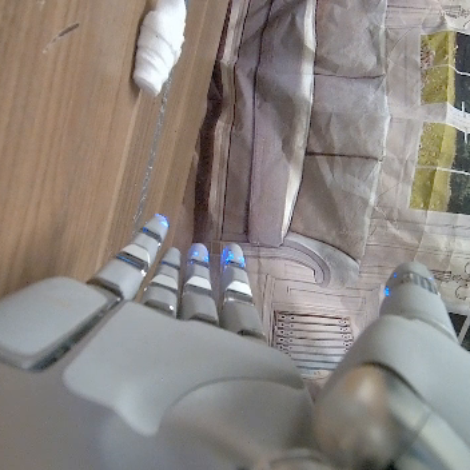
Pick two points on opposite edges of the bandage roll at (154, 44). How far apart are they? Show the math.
True span ≈ 3.6 cm
Endpoints: (137, 41), (180, 50)
Apparent span = √((180 − 137)² + (50 − 41)²) = 44 px
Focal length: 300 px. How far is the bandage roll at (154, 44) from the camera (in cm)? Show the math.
Distance = focal length × true span / apparent span = 300 × 3.6 / 44 = 24.5 cm
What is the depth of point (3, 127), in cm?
14.1
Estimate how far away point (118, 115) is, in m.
0.251
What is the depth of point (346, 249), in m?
0.619
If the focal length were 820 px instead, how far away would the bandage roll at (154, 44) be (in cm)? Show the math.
Distance = focal length × true span / apparent span = 820 × 3.6 / 44 = 67.1 cm
